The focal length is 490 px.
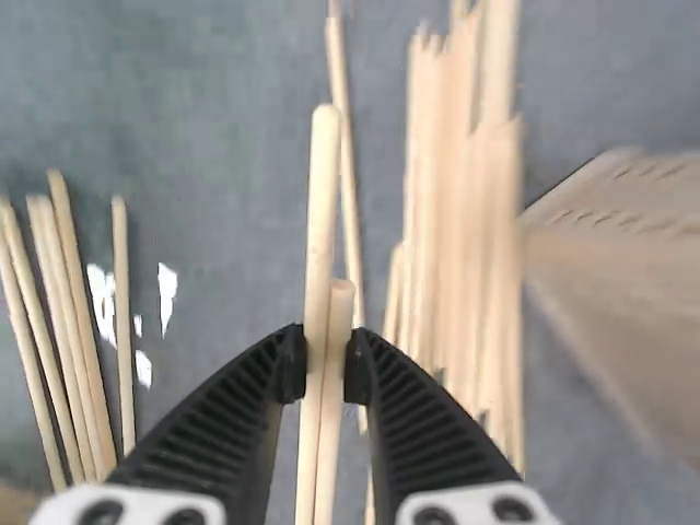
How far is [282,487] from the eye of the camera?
26.0cm

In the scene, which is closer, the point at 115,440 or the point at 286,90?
the point at 286,90

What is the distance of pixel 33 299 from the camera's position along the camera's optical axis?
0.785ft

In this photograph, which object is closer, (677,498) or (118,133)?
(118,133)

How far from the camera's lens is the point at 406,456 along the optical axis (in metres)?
0.089

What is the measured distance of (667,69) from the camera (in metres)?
0.224

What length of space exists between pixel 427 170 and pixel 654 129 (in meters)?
0.107

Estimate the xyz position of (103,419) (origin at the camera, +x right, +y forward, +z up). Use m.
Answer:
(-0.131, 0.252, -0.079)

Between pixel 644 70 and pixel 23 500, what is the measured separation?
377mm

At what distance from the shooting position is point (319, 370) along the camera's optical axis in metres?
0.132

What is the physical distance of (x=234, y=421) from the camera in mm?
94

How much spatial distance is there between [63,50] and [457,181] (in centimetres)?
18.8

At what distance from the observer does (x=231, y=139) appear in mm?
230

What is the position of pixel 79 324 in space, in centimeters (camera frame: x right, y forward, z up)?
(-13.8, 24.2, -3.0)

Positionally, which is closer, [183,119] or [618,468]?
[183,119]

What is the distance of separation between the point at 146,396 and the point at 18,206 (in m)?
0.111

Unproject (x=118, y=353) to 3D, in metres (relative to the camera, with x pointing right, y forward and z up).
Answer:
(-0.121, 0.248, -0.045)

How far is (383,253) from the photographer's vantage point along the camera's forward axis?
239 millimetres

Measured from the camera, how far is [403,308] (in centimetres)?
24.2

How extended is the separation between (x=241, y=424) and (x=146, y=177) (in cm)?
17.6

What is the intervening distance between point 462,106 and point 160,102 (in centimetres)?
13.7
